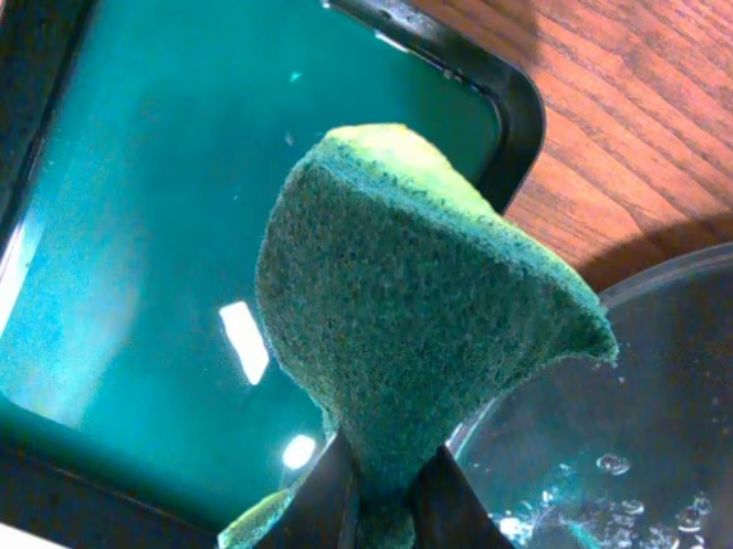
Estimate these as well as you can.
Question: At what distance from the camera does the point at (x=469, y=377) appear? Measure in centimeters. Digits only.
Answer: 7.6

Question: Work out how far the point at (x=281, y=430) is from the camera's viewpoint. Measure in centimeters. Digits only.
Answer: 25.6

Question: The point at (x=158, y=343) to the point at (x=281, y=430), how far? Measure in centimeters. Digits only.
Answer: 7.5

